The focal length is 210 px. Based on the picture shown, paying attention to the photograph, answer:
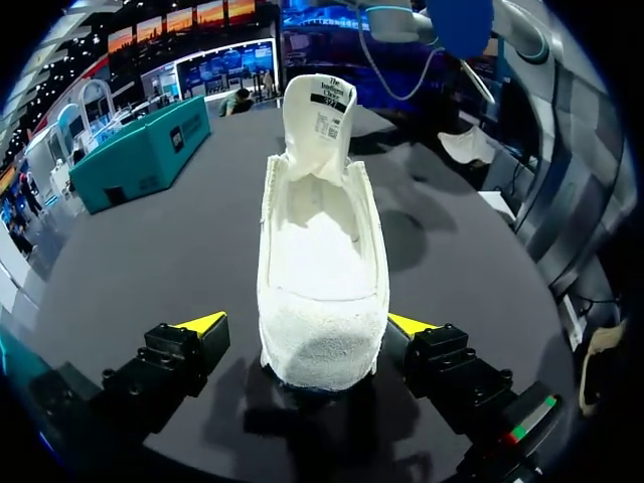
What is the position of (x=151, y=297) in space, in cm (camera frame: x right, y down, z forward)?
(-19.1, 6.6, 18.8)

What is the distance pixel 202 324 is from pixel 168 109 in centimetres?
75.3

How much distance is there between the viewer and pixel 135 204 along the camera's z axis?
0.321 m

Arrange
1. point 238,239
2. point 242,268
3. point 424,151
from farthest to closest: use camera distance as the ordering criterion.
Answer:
1. point 424,151
2. point 238,239
3. point 242,268

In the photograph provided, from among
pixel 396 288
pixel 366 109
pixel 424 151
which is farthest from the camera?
pixel 366 109

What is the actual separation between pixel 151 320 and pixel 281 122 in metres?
0.642

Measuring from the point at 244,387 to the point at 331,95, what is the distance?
245 millimetres

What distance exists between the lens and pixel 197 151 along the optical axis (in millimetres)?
473

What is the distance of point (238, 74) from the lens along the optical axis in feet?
13.320

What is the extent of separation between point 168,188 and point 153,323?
292mm

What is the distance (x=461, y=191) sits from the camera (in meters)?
0.327

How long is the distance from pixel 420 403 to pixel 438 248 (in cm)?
18.1

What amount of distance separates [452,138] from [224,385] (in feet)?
7.426

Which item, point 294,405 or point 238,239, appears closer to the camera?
point 294,405

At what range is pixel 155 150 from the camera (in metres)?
0.287

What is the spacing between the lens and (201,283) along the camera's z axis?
8.10 inches

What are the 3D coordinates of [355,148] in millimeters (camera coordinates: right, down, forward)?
(90, -205, 435)

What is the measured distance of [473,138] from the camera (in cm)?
143.1

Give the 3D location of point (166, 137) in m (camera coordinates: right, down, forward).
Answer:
(-0.302, -0.211, 0.318)

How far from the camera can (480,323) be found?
0.529 ft

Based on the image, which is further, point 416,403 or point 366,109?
point 366,109

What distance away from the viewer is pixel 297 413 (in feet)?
0.408

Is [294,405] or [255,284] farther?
[255,284]
